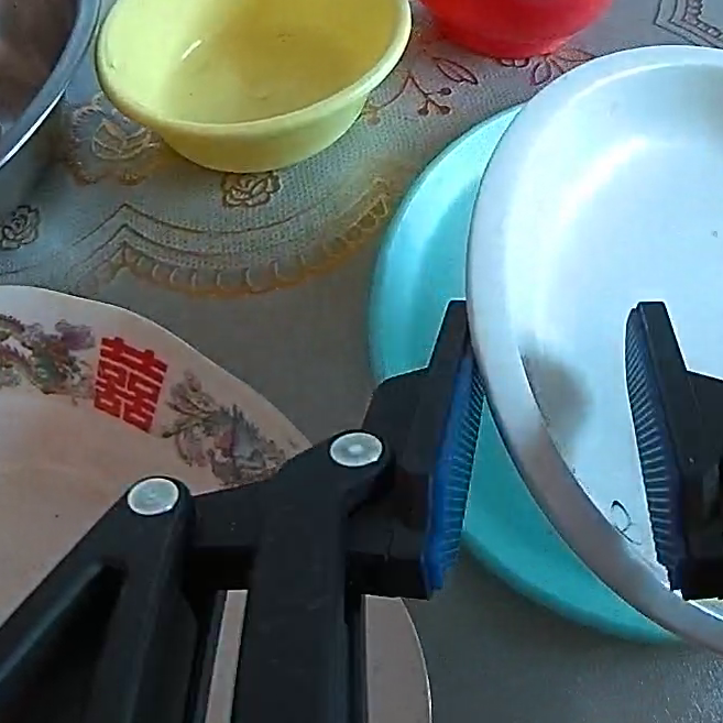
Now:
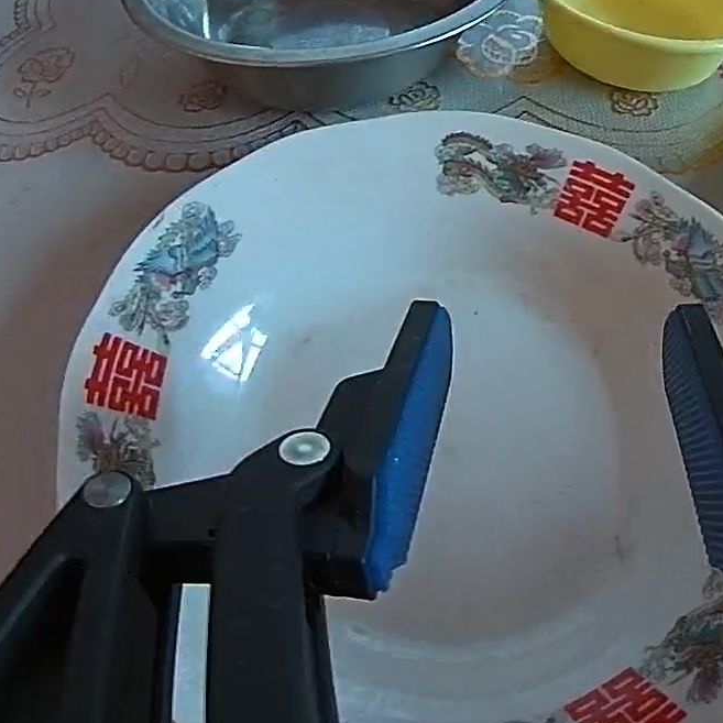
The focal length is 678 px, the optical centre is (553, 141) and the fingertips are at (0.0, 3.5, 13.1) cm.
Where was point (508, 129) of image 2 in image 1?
[43, 302]
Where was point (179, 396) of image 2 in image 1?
out of view
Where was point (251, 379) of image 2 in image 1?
out of view
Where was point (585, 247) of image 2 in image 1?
[132, 443]
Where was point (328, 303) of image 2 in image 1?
out of view
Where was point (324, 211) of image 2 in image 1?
out of view
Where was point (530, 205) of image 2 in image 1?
[70, 395]
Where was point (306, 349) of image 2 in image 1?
out of view
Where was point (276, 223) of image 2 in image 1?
out of view
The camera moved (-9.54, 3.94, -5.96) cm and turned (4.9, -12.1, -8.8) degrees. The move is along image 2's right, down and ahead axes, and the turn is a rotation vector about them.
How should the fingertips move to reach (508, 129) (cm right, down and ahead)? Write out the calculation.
Match in image 1: (43, 302)
Lens distortion: too large to triangulate
Depth ≈ 21.7 cm
Right of the camera = (x − centre x) × depth / focal length = (508 − 553) × 21.7 / 678 = -1.4 cm
Down from the camera = (y − centre y) × depth / focal length = (129 − 141) × 21.7 / 678 = -0.4 cm
From the fingertips = (right, down, depth) − fingertips = (-1.4, -0.4, 21.7) − (0.0, 3.5, 13.1) = (-1.4, -3.9, 8.6) cm
Between the fingers? no
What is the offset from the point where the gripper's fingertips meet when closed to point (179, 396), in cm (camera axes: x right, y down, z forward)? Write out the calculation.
Match in image 1: out of view, so can't triangulate
Depth ≈ 14.9 cm
Right of the camera ≈ -9.8 cm
Down from the camera ≈ 6.7 cm
From the fingertips = (right, down, depth) − fingertips = (-9.8, 6.7, 14.9) − (0.0, 3.5, 13.1) = (-9.8, 3.2, 1.8) cm
Between the fingers? no
